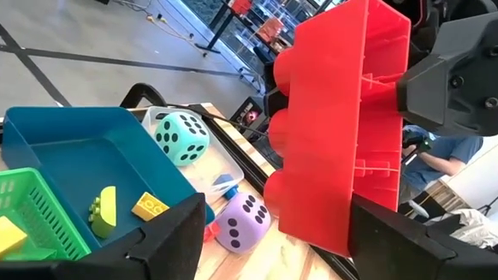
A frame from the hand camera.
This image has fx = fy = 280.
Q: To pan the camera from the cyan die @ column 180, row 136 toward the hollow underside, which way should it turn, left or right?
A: right
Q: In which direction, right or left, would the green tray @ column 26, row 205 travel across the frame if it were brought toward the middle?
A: right
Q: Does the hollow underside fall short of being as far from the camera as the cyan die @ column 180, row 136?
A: yes
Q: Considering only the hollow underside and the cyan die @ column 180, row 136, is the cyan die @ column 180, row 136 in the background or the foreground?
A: the background
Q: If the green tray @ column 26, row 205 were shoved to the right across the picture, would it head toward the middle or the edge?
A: the middle
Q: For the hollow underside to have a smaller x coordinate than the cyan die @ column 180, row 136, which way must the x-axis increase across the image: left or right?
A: left
